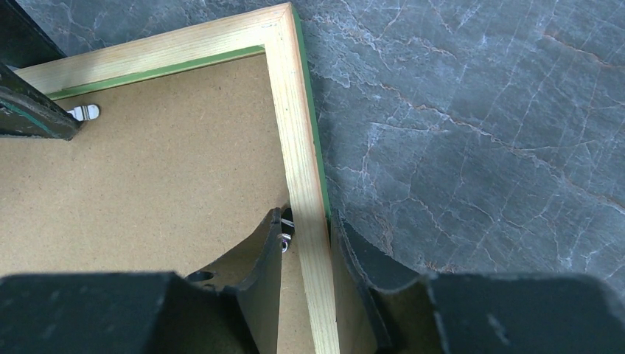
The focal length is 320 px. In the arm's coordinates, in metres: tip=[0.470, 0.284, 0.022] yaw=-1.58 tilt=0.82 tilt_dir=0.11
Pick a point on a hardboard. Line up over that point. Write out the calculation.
Hardboard: at (139, 197)
Spot straight below the gripper: (308, 214)
Offset right in the image ≈ -0.089 m
Offset up in the image ≈ 0.007 m
Image right, in the arm's axes = (cos(yaw), sin(yaw)) = (cos(-1.58), sin(-1.58)) = (-0.009, -1.000)
Image up, in the arm's axes = (-sin(yaw), cos(yaw)) = (1.000, -0.009)
Move = offset right × image right + offset up × image up = -0.089 × (-0.009, -1.000) + 0.007 × (1.000, -0.009) = (0.008, 0.089) m
New position = tip + move = (0.470, 0.284) + (0.008, 0.089) = (0.478, 0.373) m
Distance to move = √(0.008² + 0.089²) = 0.089 m
Lined up before moving (within 0.02 m)? 0.089 ≥ 0.02, so no
